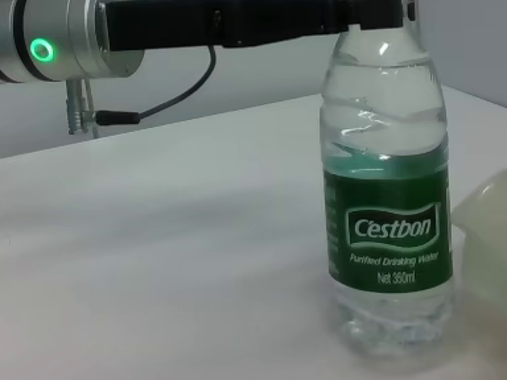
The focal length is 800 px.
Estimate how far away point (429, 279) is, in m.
0.355
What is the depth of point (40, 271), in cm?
47.8
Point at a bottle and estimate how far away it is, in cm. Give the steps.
Location: (383, 115)
Opposite edges: (322, 163), (447, 155)
Size in the image = sqrt((447 - 322)**2 + (163 - 155)**2) = 125 px
Real size ~ 5.5 cm
Distance = focal length * real size / size in the image = 800 * 5.5 / 125 = 35.2 cm
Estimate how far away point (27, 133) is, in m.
0.781
